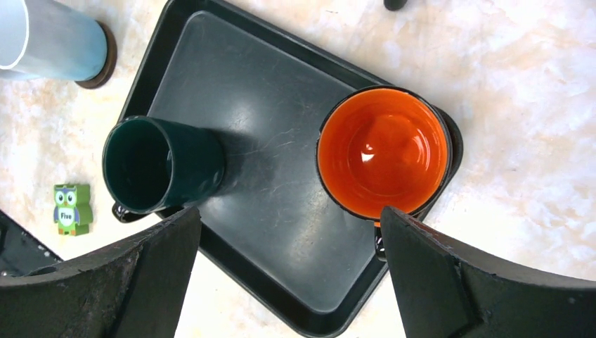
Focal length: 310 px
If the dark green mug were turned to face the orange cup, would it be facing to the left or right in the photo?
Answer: right
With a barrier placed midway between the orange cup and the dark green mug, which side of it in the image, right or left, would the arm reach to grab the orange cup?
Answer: right
